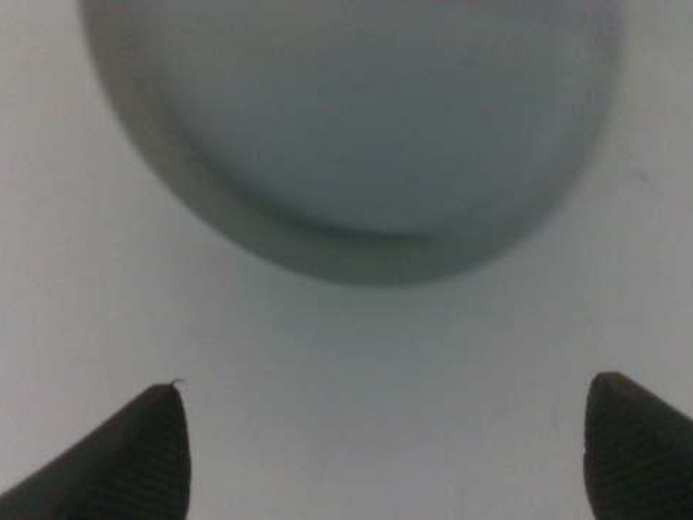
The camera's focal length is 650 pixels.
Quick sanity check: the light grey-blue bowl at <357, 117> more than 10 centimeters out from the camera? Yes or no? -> yes
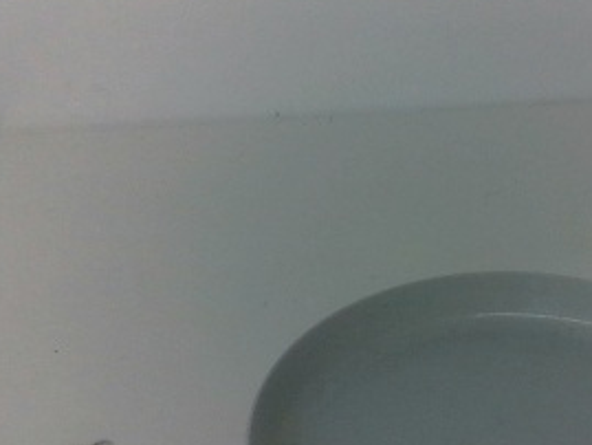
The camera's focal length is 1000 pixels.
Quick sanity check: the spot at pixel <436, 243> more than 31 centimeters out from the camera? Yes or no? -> yes
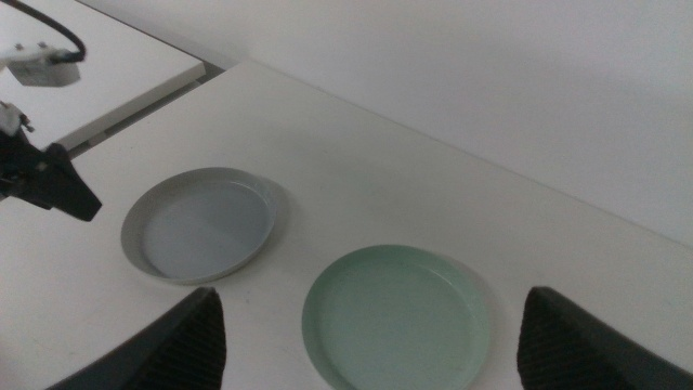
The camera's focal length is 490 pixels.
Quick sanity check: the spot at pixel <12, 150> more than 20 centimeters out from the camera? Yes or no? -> yes
